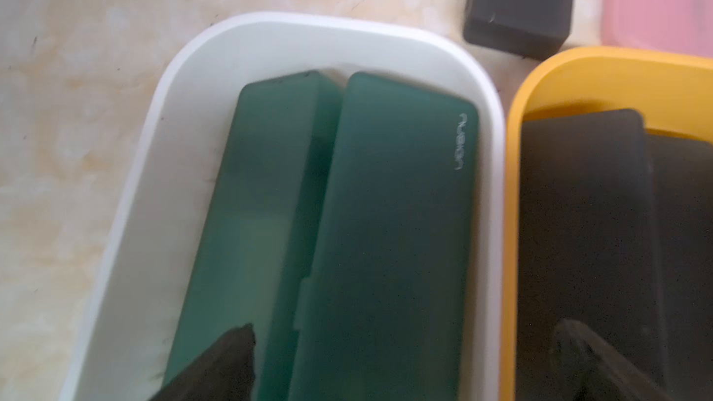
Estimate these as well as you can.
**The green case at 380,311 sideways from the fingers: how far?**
14 millimetres to the left

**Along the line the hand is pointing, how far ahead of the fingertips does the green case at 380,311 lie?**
37 millimetres

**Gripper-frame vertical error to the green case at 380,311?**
26 millimetres down

